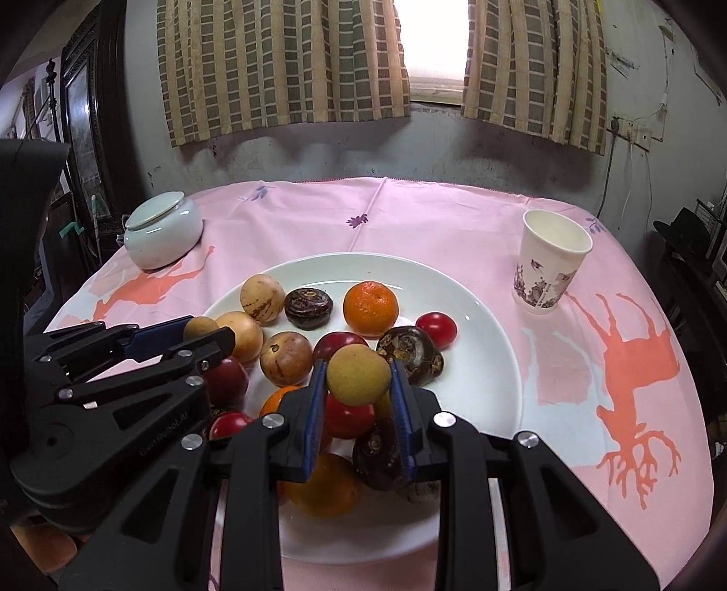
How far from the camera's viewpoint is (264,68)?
0.581 metres

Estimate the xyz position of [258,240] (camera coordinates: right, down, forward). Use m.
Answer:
(-0.135, -0.075, 0.351)

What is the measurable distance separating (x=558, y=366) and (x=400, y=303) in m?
0.153

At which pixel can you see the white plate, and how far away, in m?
[495, 382], 0.172 m

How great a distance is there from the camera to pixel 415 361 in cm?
17.7

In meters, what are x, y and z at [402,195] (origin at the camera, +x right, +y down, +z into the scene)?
(0.067, -0.160, 0.417)

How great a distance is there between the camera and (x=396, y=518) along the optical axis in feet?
0.391

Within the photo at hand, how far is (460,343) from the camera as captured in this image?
0.211 m

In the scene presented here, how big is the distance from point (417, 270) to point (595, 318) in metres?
0.200

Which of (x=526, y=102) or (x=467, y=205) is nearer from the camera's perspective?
(x=467, y=205)

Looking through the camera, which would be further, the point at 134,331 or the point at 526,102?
the point at 526,102

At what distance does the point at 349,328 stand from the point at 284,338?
63mm

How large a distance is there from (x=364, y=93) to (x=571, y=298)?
27.71 inches

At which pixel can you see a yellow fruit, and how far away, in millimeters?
(358,374), 105 millimeters

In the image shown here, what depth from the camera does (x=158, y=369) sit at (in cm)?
8.8

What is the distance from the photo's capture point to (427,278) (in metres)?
0.245

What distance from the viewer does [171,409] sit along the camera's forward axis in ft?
0.222

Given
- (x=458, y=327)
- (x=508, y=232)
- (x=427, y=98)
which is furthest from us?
(x=427, y=98)

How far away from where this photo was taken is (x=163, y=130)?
2.808 feet
